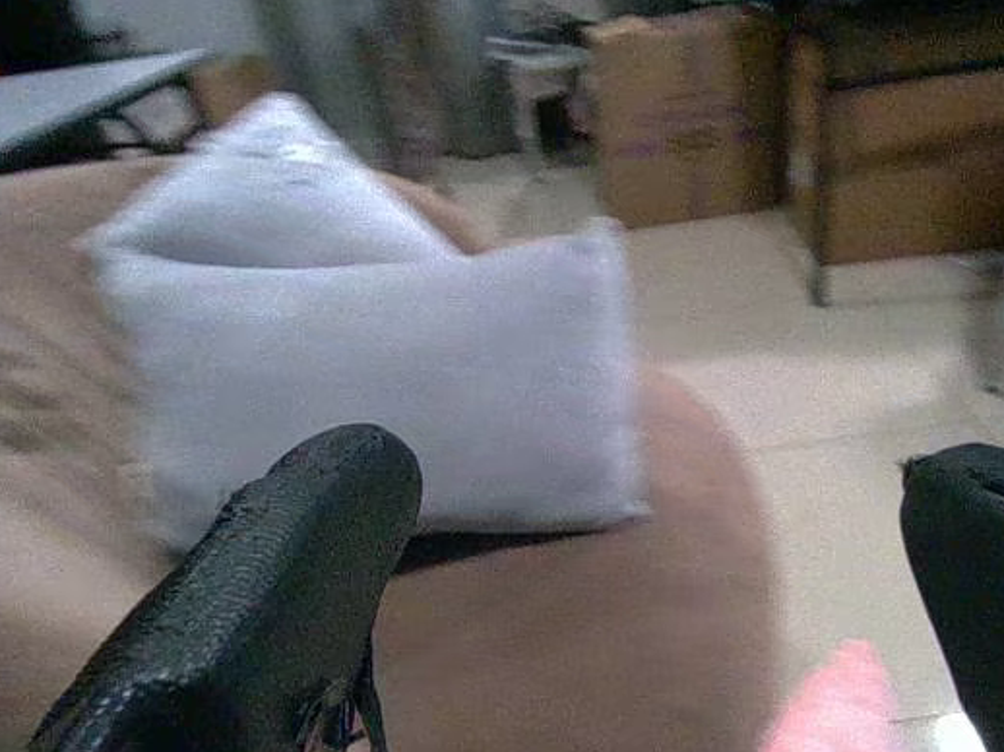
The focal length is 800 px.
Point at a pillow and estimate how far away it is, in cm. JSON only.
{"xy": [495, 359], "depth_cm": 60.9}
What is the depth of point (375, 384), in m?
0.593
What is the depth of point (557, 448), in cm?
62.0
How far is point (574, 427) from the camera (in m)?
0.622
